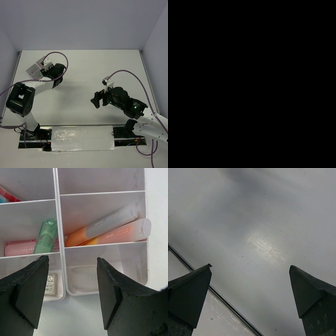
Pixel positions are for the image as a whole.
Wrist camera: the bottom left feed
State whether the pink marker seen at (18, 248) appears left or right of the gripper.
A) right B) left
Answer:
B
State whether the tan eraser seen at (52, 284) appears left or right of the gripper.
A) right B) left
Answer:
B
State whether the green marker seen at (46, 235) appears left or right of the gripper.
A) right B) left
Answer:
B
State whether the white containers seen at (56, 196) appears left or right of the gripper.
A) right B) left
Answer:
B
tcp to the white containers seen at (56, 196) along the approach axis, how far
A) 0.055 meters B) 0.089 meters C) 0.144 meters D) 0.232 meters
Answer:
A
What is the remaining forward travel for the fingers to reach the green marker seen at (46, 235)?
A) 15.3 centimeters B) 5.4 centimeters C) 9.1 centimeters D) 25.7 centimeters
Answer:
B
